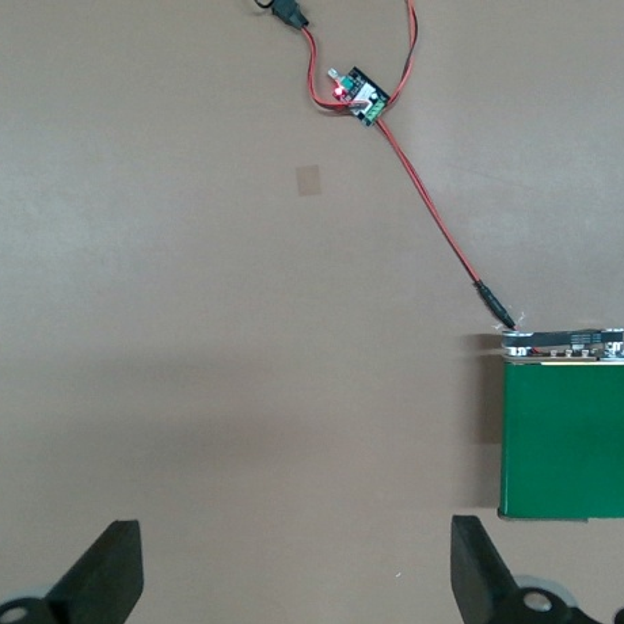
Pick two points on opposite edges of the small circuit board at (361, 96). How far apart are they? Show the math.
Real size ≈ 6.7 cm
Endpoints: (331, 70), (380, 113)
Size in the image = √((380 - 331)² + (113 - 70)²) = 65 px
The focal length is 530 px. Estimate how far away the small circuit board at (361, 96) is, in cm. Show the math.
Distance = focal length · real size / size in the image = 530 · 6.7 / 65 = 54.6 cm
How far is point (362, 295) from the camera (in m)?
0.548
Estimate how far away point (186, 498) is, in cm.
58.4
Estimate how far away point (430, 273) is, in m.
0.542
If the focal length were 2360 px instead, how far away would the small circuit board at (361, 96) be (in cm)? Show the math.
Distance = focal length · real size / size in the image = 2360 · 6.7 / 65 = 243.3 cm
